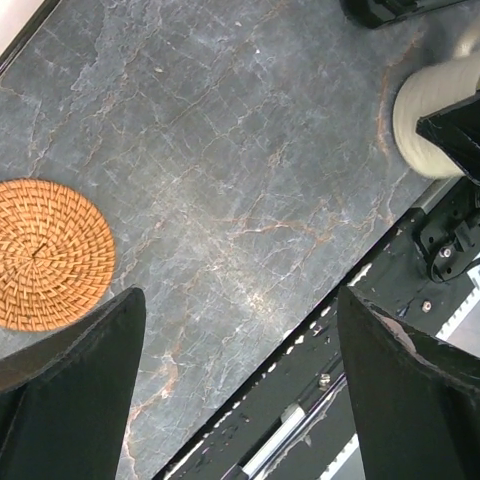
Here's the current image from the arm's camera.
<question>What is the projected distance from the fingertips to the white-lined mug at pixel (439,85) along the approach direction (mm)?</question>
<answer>233 mm</answer>
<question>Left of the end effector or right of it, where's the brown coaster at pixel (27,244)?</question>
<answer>left</answer>
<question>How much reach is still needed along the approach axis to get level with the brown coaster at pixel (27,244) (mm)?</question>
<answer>93 mm</answer>
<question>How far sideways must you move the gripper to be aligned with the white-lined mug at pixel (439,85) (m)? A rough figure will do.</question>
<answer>right by 0.16 m</answer>
